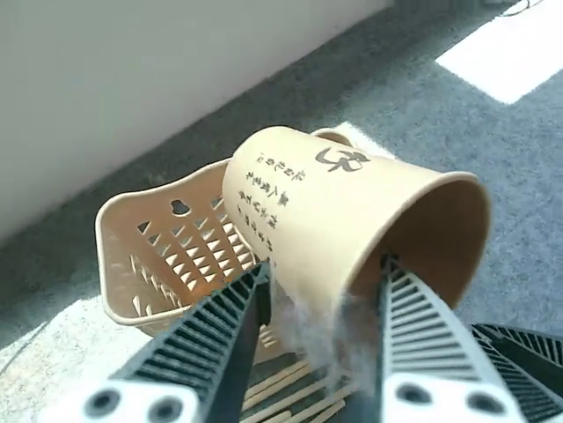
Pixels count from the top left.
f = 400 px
Operator: What depth does the camera see the basket at pixel (133, 229) at?
Robot: 23.8 centimetres.
Operator: Given the point at (344, 131) and the point at (3, 365), return the one closer to the camera.
Robot: The point at (3, 365).
Operator: Please determine how far apart the basket at pixel (133, 229) and the point at (113, 391) are.
Robot: 17.3 centimetres.
Operator: What depth would a depth sensor at the camera report for the point at (113, 391)?
Robot: 7.6 centimetres.
Operator: What's the distance to the point at (440, 158) from the camera position?
Robot: 40.3 centimetres.
Operator: If I drew a straight line from the point at (440, 158) to the point at (35, 286), how long would it be?
Robot: 41.4 centimetres.
Operator: So how far is the point at (91, 323) from the point at (3, 365)?
Robot: 8.1 centimetres.
